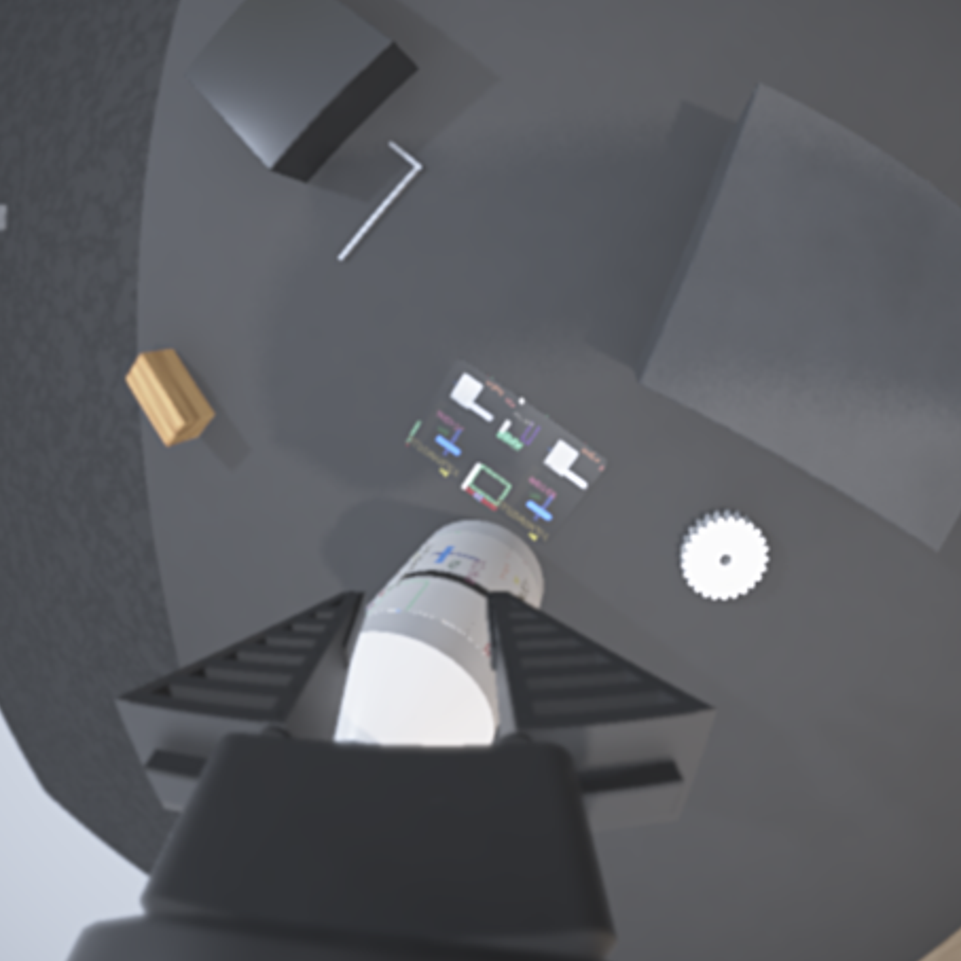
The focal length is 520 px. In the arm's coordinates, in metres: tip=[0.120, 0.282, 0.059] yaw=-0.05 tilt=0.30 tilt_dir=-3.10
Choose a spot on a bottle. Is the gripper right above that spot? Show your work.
Bottle: at (437, 642)
Spot straight below the gripper: (514, 478)
Gap right in the picture: about -0.005 m
Gap up in the picture: about -0.027 m
Picture right, in the arm's axes = (cos(yaw), sin(yaw)) = (cos(-0.05), sin(-0.05)) = (0.999, -0.050)
Picture up, in the arm's axes = (-sin(yaw), cos(yaw)) = (0.050, 0.999)
Move = gap right * picture right + gap up * picture up = -0.005 * (0.999, -0.050) + (-0.027) * (0.050, 0.999) = (-0.006, -0.027) m
Goal = tip + move = (0.120, 0.282) + (-0.006, -0.027) = (0.114, 0.255) m
Distance to move = sqrt((-0.006)^2 + (-0.027)^2) = 0.028 m
Lined up (within 0.02 m)? 0.028 >= 0.02, so no
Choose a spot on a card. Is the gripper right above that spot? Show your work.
Card: at (504, 451)
Spot straight below the gripper: (514, 478)
Gap right in the picture: about -0.005 m
Gap up in the picture: about 0.013 m
Picture right, in the arm's axes = (cos(yaw), sin(yaw)) = (cos(-0.05), sin(-0.05)) = (0.999, -0.050)
Picture up, in the arm's axes = (-sin(yaw), cos(yaw)) = (0.050, 0.999)
Move = gap right * picture right + gap up * picture up = -0.005 * (0.999, -0.050) + 0.013 * (0.050, 0.999) = (-0.004, 0.013) m
Goal = tip + move = (0.120, 0.282) + (-0.004, 0.013) = (0.116, 0.295) m
Distance to move = sqrt((-0.004)^2 + 0.013^2) = 0.014 m
Lined up (within 0.02 m)? 0.014 < 0.02, so yes
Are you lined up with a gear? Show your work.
Gear: at (729, 566)
Spot straight below the gripper: (514, 478)
Gap right in the picture: about 0.107 m
Gap up in the picture: about -0.032 m
Picture right, in the arm's axes = (cos(yaw), sin(yaw)) = (cos(-0.05), sin(-0.05)) = (0.999, -0.050)
Picture up, in the arm's axes = (-sin(yaw), cos(yaw)) = (0.050, 0.999)
Move = gap right * picture right + gap up * picture up = 0.107 * (0.999, -0.050) + (-0.032) * (0.050, 0.999) = (0.105, -0.037) m
Goal = tip + move = (0.120, 0.282) + (0.105, -0.037) = (0.225, 0.245) m
Distance to move = sqrt(0.105^2 + (-0.037)^2) = 0.111 m
Lined up (within 0.02 m)? 0.111 >= 0.02, so no
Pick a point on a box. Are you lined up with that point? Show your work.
Box: at (845, 318)
Spot straight below the gripper: (514, 478)
Gap right in the picture: about 0.125 m
Gap up in the picture: about 0.082 m
Picture right, in the arm's axes = (cos(yaw), sin(yaw)) = (cos(-0.05), sin(-0.05)) = (0.999, -0.050)
Picture up, in the arm's axes = (-sin(yaw), cos(yaw)) = (0.050, 0.999)
Move = gap right * picture right + gap up * picture up = 0.125 * (0.999, -0.050) + 0.082 * (0.050, 0.999) = (0.129, 0.076) m
Goal = tip + move = (0.120, 0.282) + (0.129, 0.076) = (0.249, 0.358) m
Distance to move = sqrt(0.129^2 + 0.076^2) = 0.150 m
Lined up (within 0.02 m)? 0.150 >= 0.02, so no
